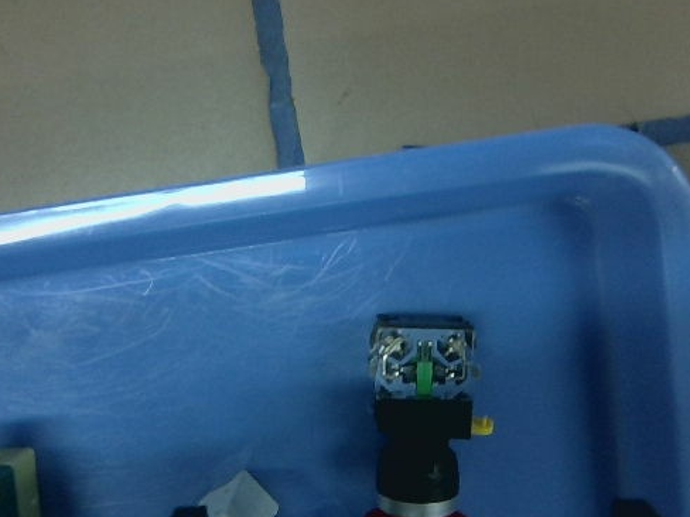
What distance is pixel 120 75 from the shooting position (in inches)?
9.08

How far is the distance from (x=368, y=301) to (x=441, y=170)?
0.207 ft

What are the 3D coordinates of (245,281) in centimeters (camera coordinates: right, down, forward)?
(-3.5, 0.8, 23.3)

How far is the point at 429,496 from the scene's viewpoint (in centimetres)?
20.3

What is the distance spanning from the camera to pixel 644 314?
0.670 feet

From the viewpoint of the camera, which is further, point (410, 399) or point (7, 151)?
point (7, 151)

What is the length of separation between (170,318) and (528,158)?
0.13 metres

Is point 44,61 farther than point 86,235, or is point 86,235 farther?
point 44,61

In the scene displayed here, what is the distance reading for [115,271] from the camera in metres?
0.23

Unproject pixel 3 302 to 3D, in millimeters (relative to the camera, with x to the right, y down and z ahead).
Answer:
(-122, 16, 235)

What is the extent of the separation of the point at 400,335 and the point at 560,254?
0.06 metres

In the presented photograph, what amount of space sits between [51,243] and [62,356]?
51 millimetres

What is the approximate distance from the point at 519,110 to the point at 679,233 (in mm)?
67

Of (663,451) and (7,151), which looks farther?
(7,151)

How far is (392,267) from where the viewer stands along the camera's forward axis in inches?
9.11

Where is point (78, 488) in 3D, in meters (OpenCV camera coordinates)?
(-0.099, 0.085, 0.241)

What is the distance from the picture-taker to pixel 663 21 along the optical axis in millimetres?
223

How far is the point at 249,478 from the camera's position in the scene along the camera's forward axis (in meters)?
0.23

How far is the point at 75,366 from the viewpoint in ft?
0.78

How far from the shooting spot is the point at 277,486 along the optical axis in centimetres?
23.9

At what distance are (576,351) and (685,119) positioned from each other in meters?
0.09
